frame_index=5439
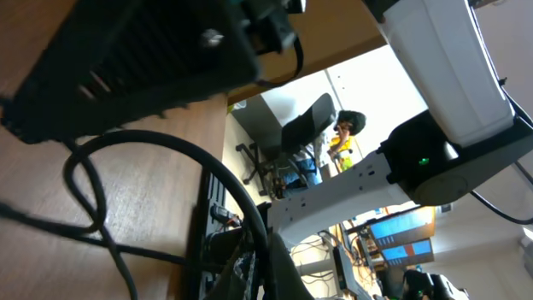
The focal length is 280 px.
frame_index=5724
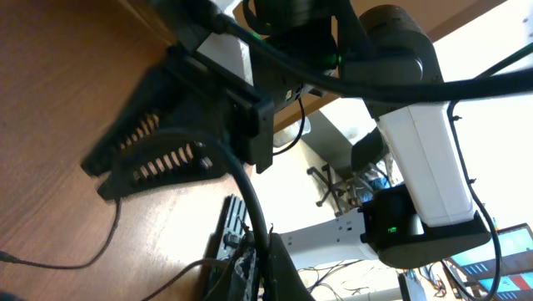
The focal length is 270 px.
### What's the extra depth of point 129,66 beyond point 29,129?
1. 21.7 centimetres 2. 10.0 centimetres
1. 21.7 centimetres

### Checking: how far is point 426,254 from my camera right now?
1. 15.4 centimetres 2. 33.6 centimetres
2. 33.6 centimetres

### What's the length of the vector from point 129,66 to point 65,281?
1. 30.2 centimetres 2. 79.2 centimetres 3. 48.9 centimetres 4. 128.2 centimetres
3. 48.9 centimetres

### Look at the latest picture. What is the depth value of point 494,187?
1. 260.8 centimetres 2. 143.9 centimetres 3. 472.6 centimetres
1. 260.8 centimetres

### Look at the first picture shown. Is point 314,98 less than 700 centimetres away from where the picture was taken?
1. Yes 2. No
1. Yes

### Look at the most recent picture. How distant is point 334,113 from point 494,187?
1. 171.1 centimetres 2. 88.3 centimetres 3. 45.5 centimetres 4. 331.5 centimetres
1. 171.1 centimetres

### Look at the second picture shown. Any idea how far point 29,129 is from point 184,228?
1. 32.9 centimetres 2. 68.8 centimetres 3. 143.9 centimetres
1. 32.9 centimetres

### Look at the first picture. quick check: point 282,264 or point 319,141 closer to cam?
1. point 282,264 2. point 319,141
1. point 282,264

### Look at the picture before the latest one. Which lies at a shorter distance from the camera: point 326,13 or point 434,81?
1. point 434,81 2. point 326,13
1. point 434,81

